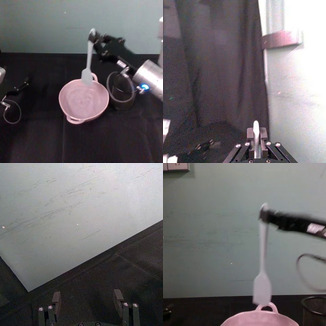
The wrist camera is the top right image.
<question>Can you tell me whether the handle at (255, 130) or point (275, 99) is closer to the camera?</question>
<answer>handle at (255, 130)</answer>
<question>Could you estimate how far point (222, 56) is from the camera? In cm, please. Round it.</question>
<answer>80</answer>
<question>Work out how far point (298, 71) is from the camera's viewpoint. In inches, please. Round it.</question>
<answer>29</answer>
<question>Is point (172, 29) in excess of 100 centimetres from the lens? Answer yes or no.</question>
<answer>No.</answer>
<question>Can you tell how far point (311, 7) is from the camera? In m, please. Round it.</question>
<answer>0.62</answer>
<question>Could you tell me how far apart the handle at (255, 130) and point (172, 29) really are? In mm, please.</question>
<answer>713</answer>
